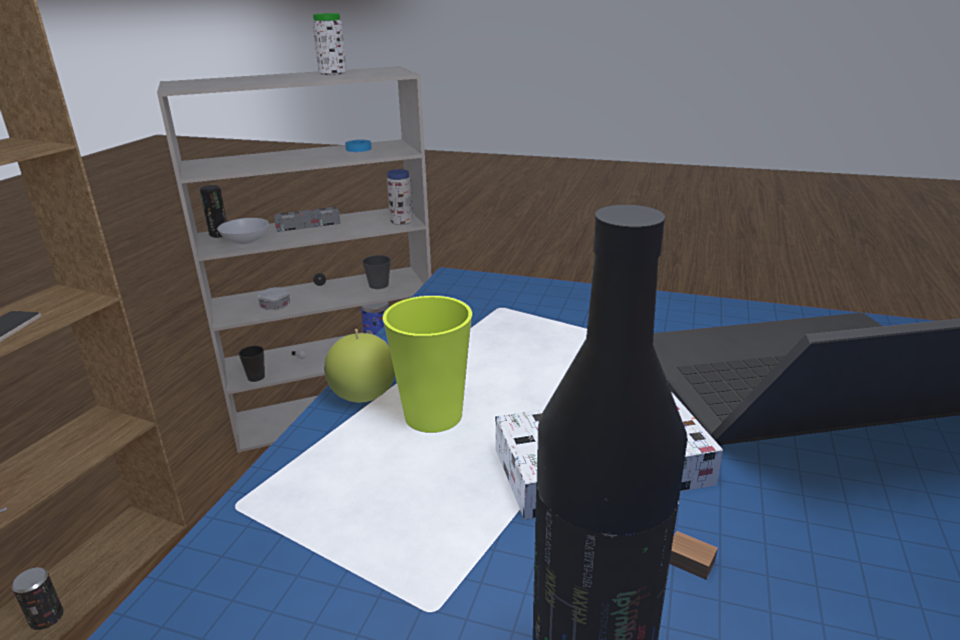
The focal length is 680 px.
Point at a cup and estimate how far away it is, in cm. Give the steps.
Pixel: (430, 359)
Edges: (427, 296), (427, 432)
Span in the image = 432 - 296 = 136 px
True span ≈ 13.2 cm
Distance from the camera = focal length · true span / span in the image = 680 · 13.2 / 136 = 66.0 cm
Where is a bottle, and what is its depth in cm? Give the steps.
Pixel: (610, 454)
Edges: (539, 421), (683, 425)
Span in the image = √((683 - 539)² + (425 - 421)²) = 144 px
True span ≈ 7.1 cm
Distance from the camera = focal length · true span / span in the image = 680 · 7.1 / 144 = 33.5 cm
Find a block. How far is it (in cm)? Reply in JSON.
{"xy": [692, 555], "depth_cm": 49.8}
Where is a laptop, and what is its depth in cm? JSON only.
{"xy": [812, 375], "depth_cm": 52.2}
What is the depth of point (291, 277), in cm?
314.5
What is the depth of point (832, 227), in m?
3.613
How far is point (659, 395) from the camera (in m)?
0.322
